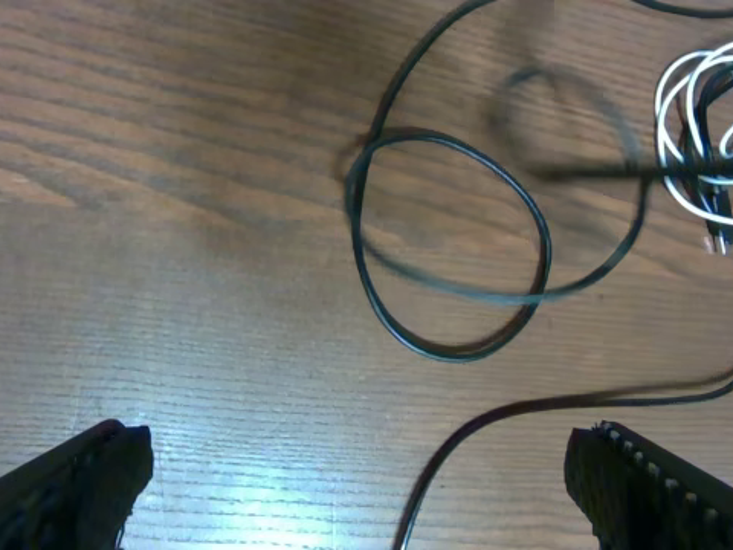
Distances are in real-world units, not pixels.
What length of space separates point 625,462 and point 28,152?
0.259 metres

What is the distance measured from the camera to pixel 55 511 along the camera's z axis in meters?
0.075

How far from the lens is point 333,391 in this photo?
260mm

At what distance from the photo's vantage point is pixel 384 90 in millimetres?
265

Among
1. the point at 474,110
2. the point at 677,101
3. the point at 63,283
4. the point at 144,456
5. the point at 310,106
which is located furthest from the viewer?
the point at 677,101

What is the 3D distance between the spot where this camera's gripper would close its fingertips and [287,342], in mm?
163

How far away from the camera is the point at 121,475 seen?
0.095 m

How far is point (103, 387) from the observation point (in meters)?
0.233

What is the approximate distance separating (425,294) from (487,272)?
0.039 m

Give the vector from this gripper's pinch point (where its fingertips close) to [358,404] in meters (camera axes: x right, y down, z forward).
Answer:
(-0.003, 0.035, 0.168)

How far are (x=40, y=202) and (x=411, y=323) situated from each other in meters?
0.190

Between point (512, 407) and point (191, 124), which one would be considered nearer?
point (191, 124)

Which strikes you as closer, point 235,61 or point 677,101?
point 235,61

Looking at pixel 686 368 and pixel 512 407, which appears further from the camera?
pixel 686 368

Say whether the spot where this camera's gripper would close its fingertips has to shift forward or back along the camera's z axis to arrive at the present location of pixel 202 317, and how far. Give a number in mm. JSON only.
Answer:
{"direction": "forward", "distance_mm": 149}

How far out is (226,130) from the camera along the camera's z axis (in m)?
0.246

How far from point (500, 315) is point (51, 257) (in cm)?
23.1

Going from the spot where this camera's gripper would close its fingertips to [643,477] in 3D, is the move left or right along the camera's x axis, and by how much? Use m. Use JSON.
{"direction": "right", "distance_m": 0.047}

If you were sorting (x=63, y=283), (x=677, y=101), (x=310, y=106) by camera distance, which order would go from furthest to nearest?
1. (x=677, y=101)
2. (x=310, y=106)
3. (x=63, y=283)

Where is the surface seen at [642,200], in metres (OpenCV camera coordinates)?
(0.170, -0.046, 0.305)

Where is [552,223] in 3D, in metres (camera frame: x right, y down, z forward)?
(0.108, -0.030, 0.291)

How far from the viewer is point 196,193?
24.2 cm

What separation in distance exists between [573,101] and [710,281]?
148 millimetres

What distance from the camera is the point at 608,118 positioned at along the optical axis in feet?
0.982

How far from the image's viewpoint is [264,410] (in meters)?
0.252

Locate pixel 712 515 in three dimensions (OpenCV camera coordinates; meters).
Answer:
(0.047, 0.033, 0.067)
